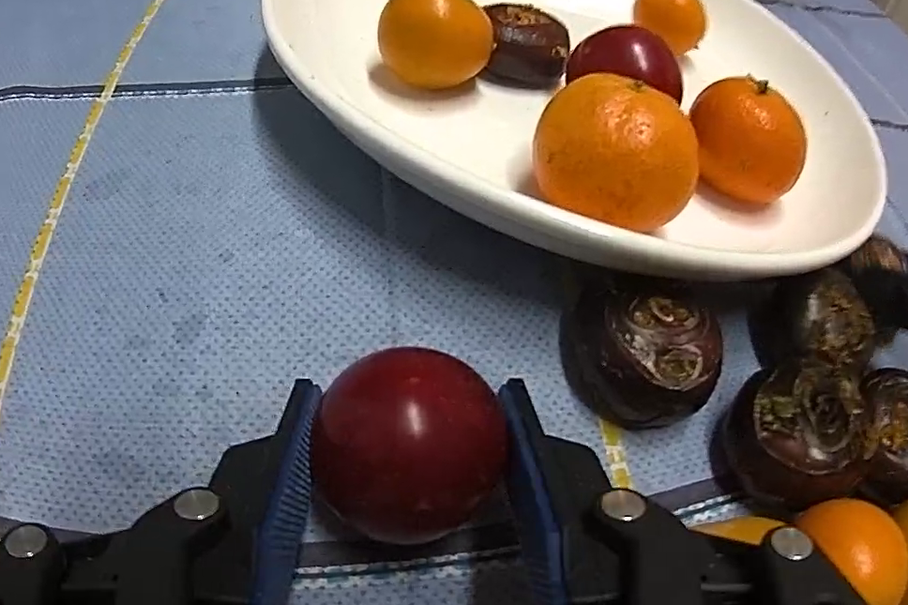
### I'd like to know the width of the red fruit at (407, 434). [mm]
36 mm wide.

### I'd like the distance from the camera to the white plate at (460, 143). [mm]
Somewhere near 181 mm.

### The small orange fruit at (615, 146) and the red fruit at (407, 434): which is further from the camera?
It's the small orange fruit.

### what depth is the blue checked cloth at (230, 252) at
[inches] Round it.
6 in from the camera.

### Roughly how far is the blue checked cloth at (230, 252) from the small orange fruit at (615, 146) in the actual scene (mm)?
approx 107 mm

